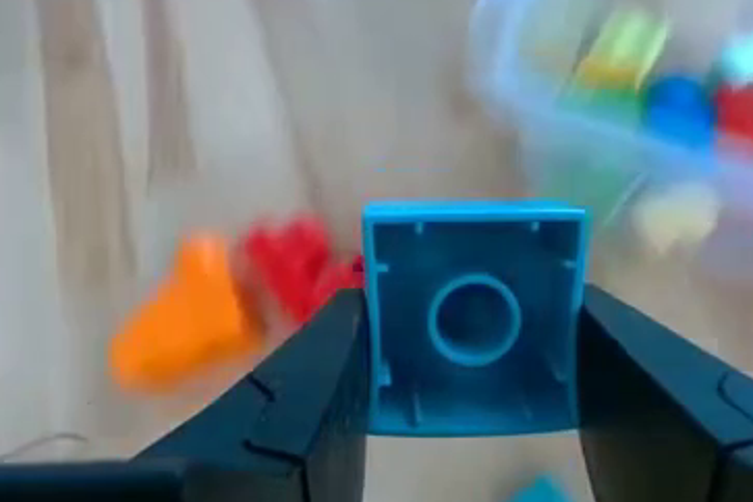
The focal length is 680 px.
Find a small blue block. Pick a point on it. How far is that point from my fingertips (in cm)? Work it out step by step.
Where the fingertips would meet: at (480, 329), depth: about 10.9 cm
Small blue block: at (476, 318), depth: about 10.1 cm
Ahead = object depth - fingertip depth = 10.1 - 10.9 = -0.8 cm
Right of the fingertips: about -0.1 cm
Down from the fingertips: about -0.3 cm
Straight-line distance = sqrt(ahead^2 + right^2 + down^2) = sqrt((-0.8)^2 + (-0.1)^2 + (-0.3)^2) = 0.9 cm
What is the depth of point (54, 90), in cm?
40.4
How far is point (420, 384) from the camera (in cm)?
10.2
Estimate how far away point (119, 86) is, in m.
0.400
